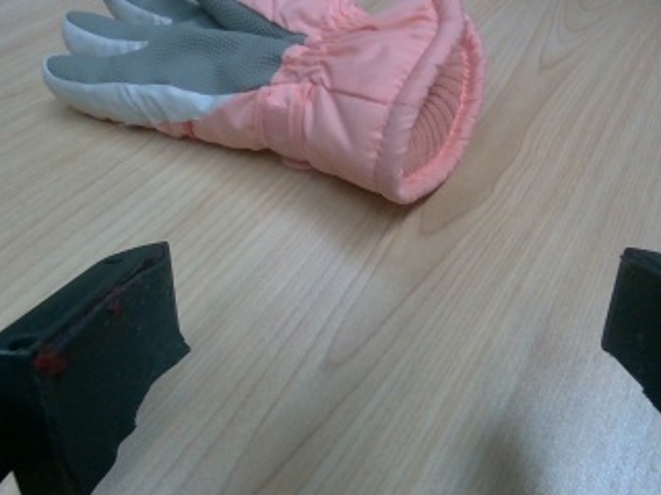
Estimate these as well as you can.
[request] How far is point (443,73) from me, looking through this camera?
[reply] The depth is 0.161m.
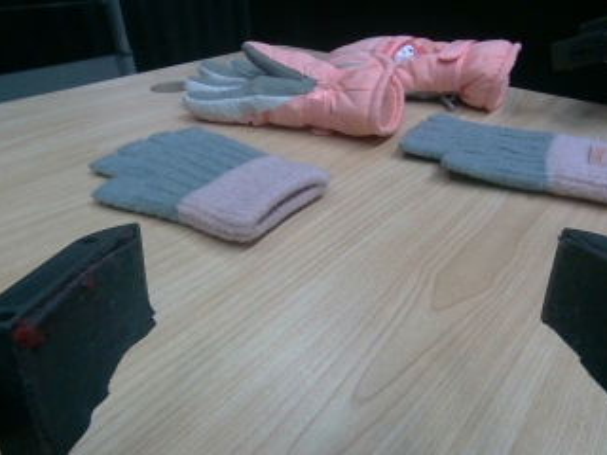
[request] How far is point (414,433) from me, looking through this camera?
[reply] The depth is 0.133m.
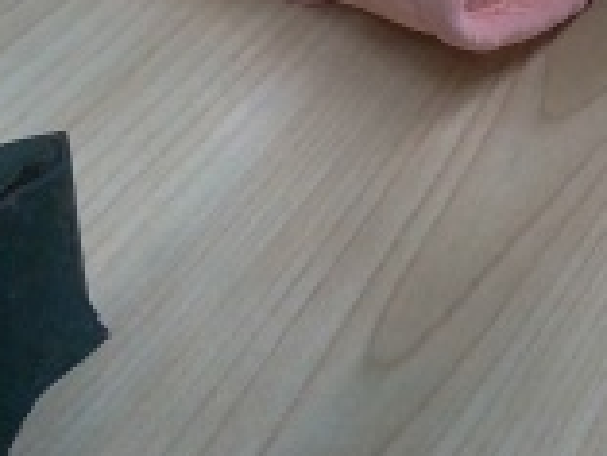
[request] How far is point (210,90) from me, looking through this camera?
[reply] The depth is 0.170m.
